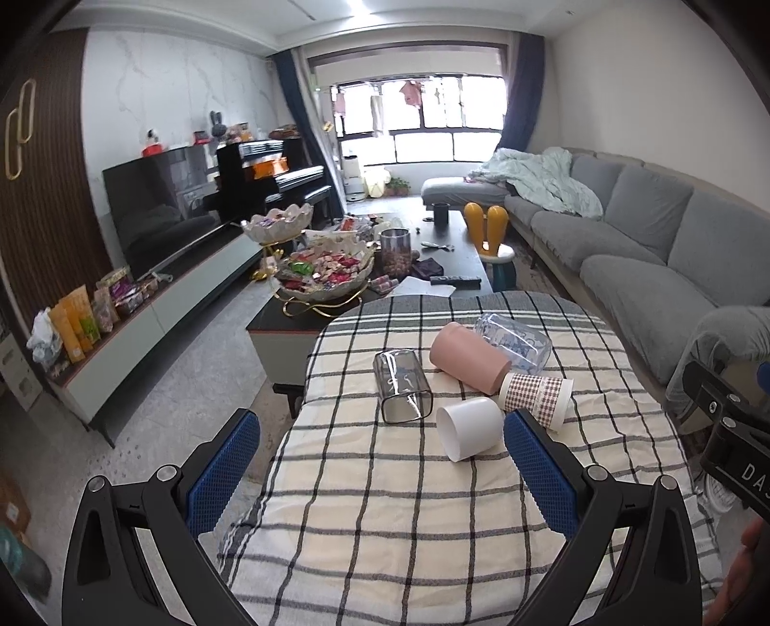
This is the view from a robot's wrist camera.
<question>Compare the dark coffee table @ (452, 251) with the white cup @ (469, 428): which one is closer to the camera?
A. the white cup B. the dark coffee table</question>
<answer>A</answer>
<question>How wide is the pink cup @ (469, 355), so I know how far to open the claw?
A. 3.2 centimetres B. 6.9 centimetres C. 1.5 centimetres</question>
<answer>B</answer>
<question>Of the checked tablecloth @ (385, 519) and the pink cup @ (469, 355), which one is farther from the camera?
A. the pink cup B. the checked tablecloth</question>
<answer>A</answer>
<question>How long would a straight line from the checked tablecloth @ (385, 519) to the white cup @ (469, 428) be?
A. 13.7 centimetres B. 36.2 centimetres C. 22.2 centimetres</question>
<answer>A</answer>
<question>Checking: how far is the checked paper cup @ (538, 397) from my camera right now?
A. 32.2 centimetres B. 57.0 centimetres</question>
<answer>A</answer>
